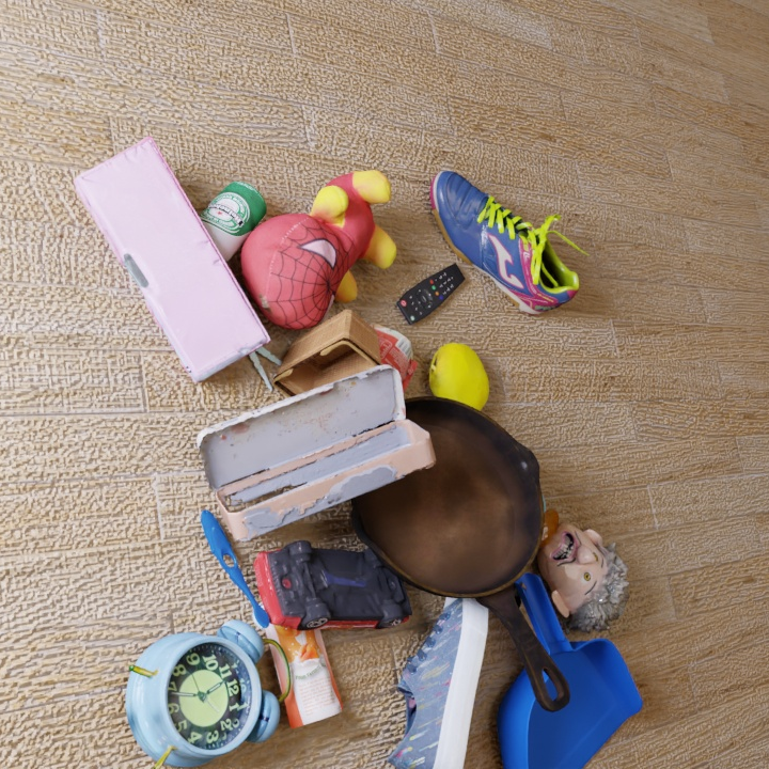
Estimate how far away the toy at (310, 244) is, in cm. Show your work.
Opposite edges: (244, 282), (391, 193)
Physical size parallel to the image plane: about 18.7 cm
Apparent size = sqrt((391 - 244)^2 + (282 - 193)^2) = 172 px
Focal length: about 980 px
Distance = focal length * physical size / apparent size = 980 * 18.7 / 172 = 106.5 cm
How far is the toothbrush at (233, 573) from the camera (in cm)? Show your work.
Opposite edges: (202, 510), (263, 628)
Physical size parallel to the image plane: about 12.6 cm
Apparent size = sqrt((263 - 202)^2 + (628 - 510)^2) = 133 px
Distance = focal length * physical size / apparent size = 980 * 12.6 / 133 = 92.8 cm
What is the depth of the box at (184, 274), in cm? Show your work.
Opposite edges: (109, 158), (233, 363)
Physical size parallel to the image plane: about 23.5 cm
Apparent size = sqrt((233 - 109)^2 + (363 - 158)^2) = 240 px
Distance = focal length * physical size / apparent size = 980 * 23.5 / 240 = 96.0 cm
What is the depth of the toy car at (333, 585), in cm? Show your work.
Opposite edges: (256, 587), (403, 583)
Physical size parallel to the image plane: about 14.7 cm
Apparent size = sqrt((403 - 256)^2 + (587 - 583)^2) = 147 px
Distance = focal length * physical size / apparent size = 980 * 14.7 / 147 = 98.0 cm
